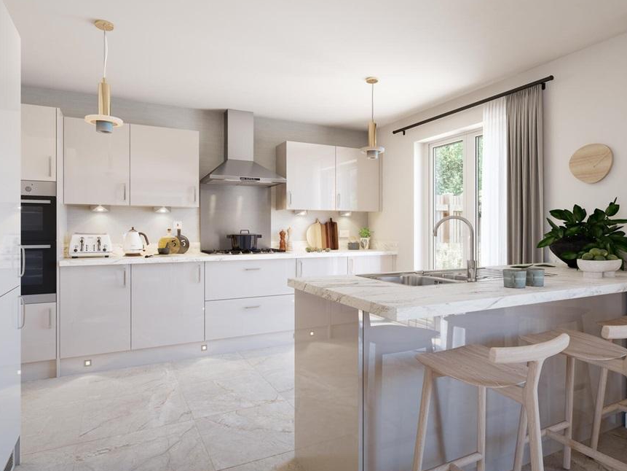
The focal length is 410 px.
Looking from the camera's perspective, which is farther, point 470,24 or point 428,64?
point 428,64

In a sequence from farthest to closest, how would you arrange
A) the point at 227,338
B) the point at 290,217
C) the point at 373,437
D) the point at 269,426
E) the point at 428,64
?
the point at 290,217, the point at 227,338, the point at 428,64, the point at 269,426, the point at 373,437

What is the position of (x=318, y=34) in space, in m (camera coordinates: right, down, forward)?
(0.04, -1.31, 2.72)

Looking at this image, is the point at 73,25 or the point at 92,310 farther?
the point at 92,310

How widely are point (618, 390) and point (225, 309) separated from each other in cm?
307

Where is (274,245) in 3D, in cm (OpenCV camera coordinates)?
(-45, 12, 481)

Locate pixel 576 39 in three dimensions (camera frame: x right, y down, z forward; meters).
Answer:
(1.78, -1.32, 2.73)

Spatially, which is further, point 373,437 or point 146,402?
point 146,402

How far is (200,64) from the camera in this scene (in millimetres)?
3213

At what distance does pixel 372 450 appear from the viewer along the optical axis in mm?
1597

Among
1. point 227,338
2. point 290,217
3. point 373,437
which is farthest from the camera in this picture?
point 290,217

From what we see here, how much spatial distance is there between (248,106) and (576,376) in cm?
361

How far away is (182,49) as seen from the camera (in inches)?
116

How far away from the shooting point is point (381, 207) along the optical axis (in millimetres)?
5081

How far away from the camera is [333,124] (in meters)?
4.98

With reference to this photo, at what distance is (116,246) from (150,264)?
683 millimetres

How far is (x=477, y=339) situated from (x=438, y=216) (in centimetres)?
275

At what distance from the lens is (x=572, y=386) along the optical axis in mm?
1942

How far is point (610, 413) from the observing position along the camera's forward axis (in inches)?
86.5

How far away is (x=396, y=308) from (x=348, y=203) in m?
3.57

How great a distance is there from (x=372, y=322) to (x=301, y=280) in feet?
1.61

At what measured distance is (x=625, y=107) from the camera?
258 centimetres

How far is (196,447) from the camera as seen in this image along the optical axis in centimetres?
225
